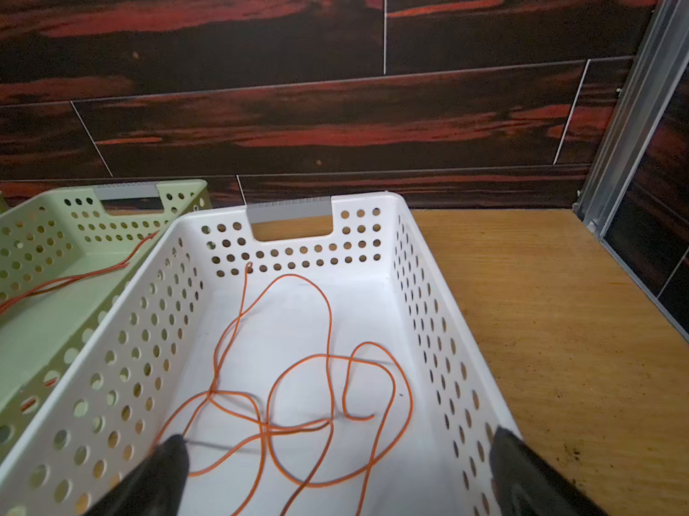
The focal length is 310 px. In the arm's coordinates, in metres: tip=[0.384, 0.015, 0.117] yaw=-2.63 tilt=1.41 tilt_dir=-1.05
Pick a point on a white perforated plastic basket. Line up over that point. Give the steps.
White perforated plastic basket: pixel (424, 305)
Spot straight below the gripper: below the picture
Gap right in the picture: about 0.060 m
Gap up in the picture: about 0.112 m
Picture right, in the arm's axes = (cos(yaw), sin(yaw)) = (cos(-2.63), sin(-2.63)) = (-0.872, -0.490)
Picture up, in the arm's axes = (-sin(yaw), cos(yaw)) = (0.490, -0.872)
Move = gap right * picture right + gap up * picture up = 0.060 * (-0.872, -0.490) + 0.112 * (0.490, -0.872) = (0.003, -0.127) m
New position = tip + move = (0.384, 0.015) + (0.003, -0.127) = (0.387, -0.112) m
Length of the move = sqrt(0.003^2 + (-0.127)^2) = 0.127 m
Lined up before the move (within 0.02 m)? 0.127 >= 0.02, so no
